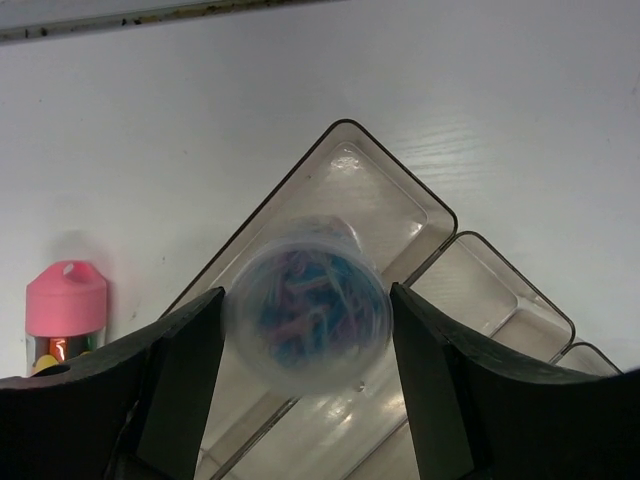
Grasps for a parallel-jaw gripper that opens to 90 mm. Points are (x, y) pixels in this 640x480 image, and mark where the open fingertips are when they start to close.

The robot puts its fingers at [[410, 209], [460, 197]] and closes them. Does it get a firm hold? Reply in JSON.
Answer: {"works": true}

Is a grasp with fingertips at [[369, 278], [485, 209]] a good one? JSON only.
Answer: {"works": true}

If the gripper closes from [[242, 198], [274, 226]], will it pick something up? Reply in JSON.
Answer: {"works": true}

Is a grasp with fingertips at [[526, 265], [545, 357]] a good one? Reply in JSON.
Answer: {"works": true}

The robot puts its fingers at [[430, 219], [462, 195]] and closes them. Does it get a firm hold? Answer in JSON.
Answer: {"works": false, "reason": "misses"}

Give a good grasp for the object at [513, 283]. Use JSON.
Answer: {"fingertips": [[510, 307], [545, 279]]}

